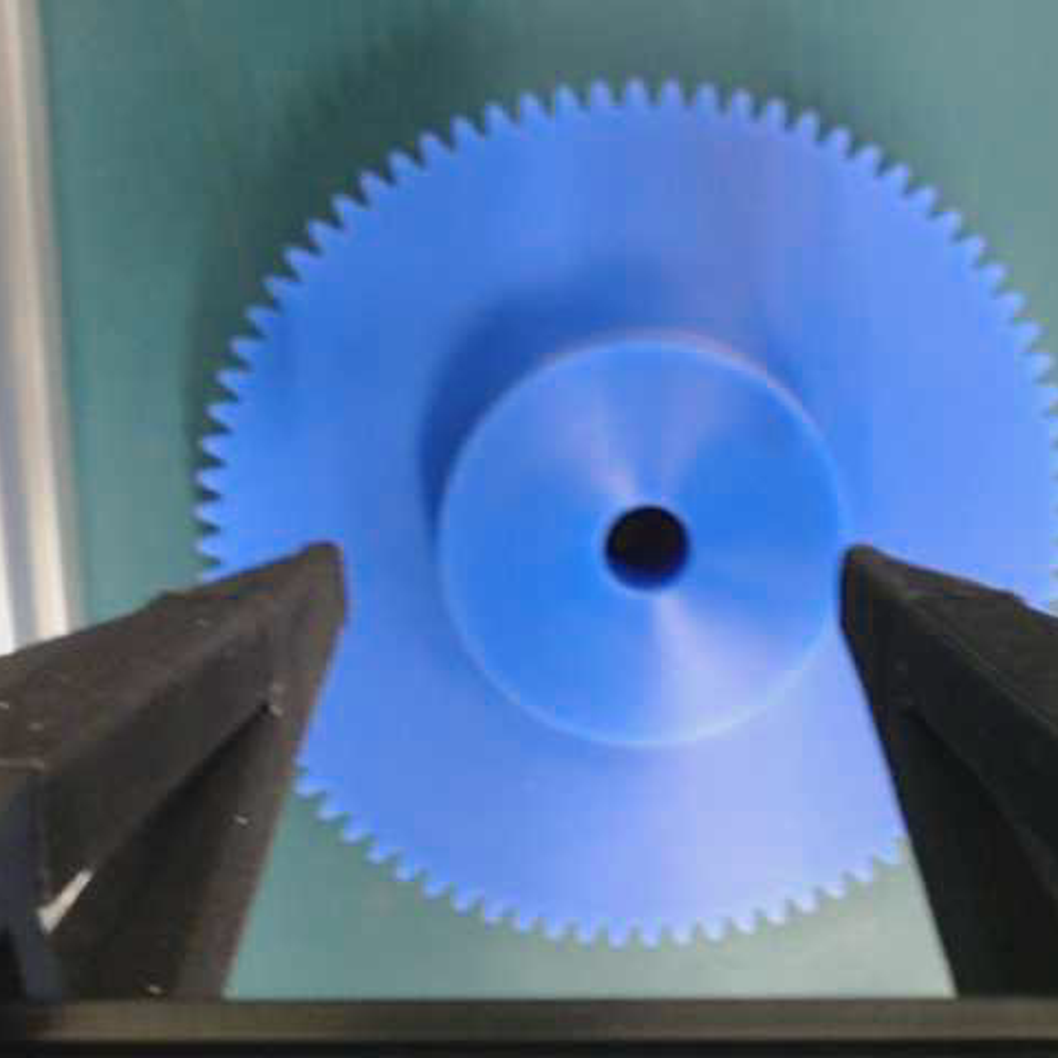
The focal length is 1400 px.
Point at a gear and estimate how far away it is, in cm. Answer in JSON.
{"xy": [640, 351], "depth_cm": 18.6}
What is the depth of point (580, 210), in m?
0.191
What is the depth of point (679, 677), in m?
0.189
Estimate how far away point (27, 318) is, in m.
0.192
